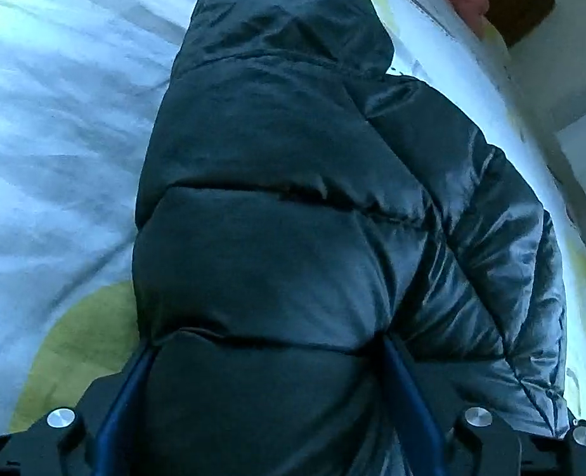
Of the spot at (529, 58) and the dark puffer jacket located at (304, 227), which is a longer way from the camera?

The spot at (529, 58).

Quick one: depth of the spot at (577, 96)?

1.02 m.

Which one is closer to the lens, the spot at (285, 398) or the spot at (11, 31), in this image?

The spot at (285, 398).

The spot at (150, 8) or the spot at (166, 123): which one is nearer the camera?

The spot at (166, 123).

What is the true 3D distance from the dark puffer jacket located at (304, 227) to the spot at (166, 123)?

0.05 m.

